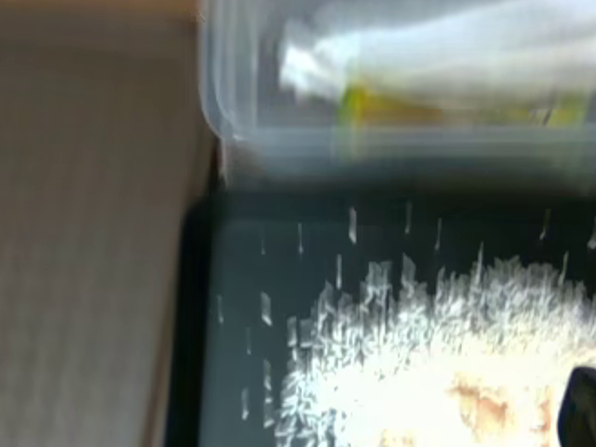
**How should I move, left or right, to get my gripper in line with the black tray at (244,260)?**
left

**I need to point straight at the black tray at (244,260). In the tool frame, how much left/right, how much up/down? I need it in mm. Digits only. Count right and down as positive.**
-11, 100

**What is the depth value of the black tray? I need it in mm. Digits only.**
338

